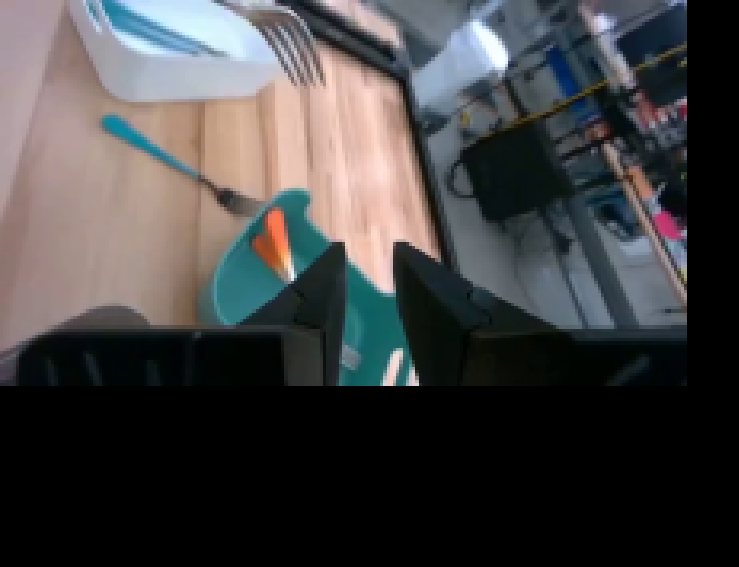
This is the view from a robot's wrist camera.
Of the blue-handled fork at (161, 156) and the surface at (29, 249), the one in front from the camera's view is the surface at (29, 249).
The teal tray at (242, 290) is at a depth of 33.1 cm.
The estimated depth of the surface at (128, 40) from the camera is 35.8 cm.
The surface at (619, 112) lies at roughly 253.3 cm from the camera.
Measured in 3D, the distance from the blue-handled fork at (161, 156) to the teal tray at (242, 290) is 15.1 cm.
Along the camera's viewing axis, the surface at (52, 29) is 31.4 cm out.
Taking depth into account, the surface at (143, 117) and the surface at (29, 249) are 15.0 cm apart.
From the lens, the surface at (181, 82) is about 33.7 cm away.
